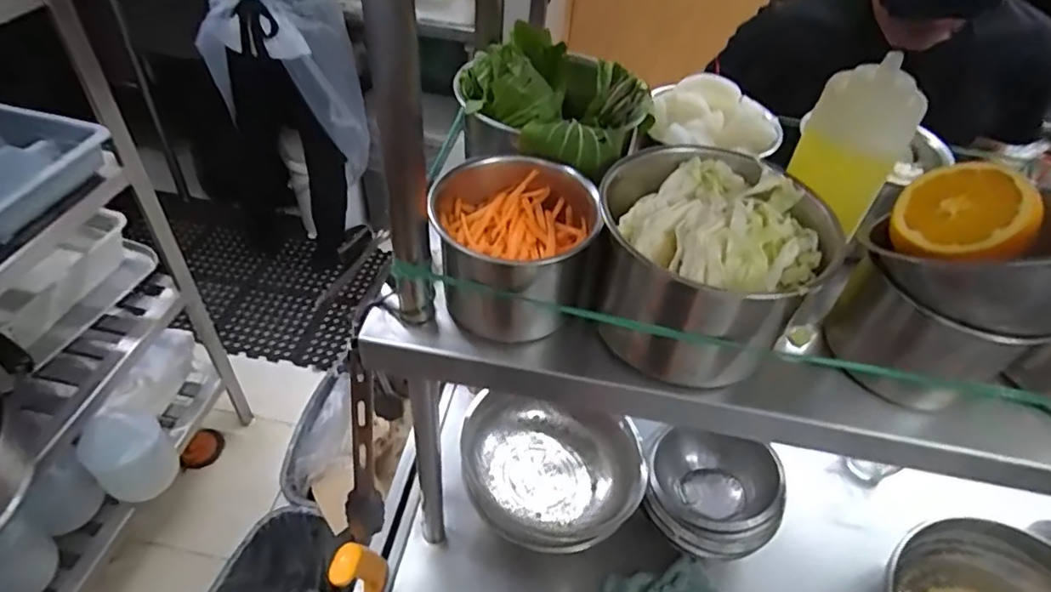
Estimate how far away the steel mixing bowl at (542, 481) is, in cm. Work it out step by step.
Opposite edges: (461, 471), (648, 472)
True size ≈ 22.9 cm
Apparent size = sqrt((648 - 461)^2 + (472 - 471)^2) = 187 px
Focal length ≈ 590 px
Depth = focal length * true size / apparent size = 590 * 22.9 / 187 = 72.3 cm
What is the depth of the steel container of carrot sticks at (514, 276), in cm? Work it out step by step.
Opposite edges: (515, 155), (515, 343)
True size ≈ 14.1 cm
Apparent size = 343 - 155 = 188 px
Depth = focal length * true size / apparent size = 590 * 14.1 / 188 = 44.2 cm
